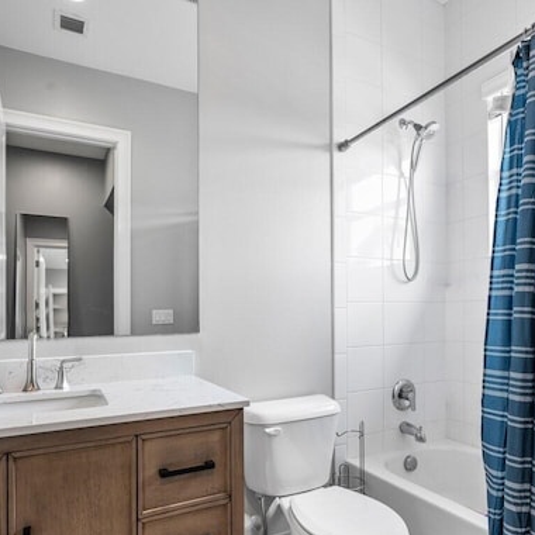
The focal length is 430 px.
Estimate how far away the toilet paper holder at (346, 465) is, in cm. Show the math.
Edge pixels: (360, 420), (360, 493)
Real span ≈ 34.2 cm
Apparent span = 493 − 420 = 73 px
Distance from the camera = focal length × real span ÷ apparent span = 430 × 34.2 ÷ 73 = 201.5 cm
